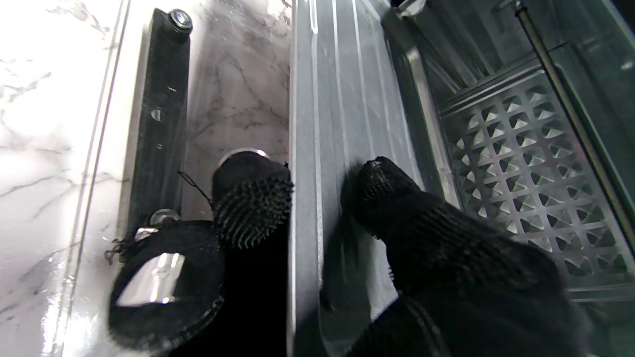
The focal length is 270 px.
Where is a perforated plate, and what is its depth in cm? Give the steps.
Location: (528, 185)
Edge pixels: (481, 90), (576, 287)
Span in the image = sqrt((576 - 481)**2 + (287 - 90)**2) = 219 px
Physical span ~ 21.0 cm
Depth = focal length * physical span / span in the image = 270 * 21.0 / 219 = 25.9 cm
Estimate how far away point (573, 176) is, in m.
0.236
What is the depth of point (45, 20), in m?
0.118
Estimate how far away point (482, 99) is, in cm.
30.3
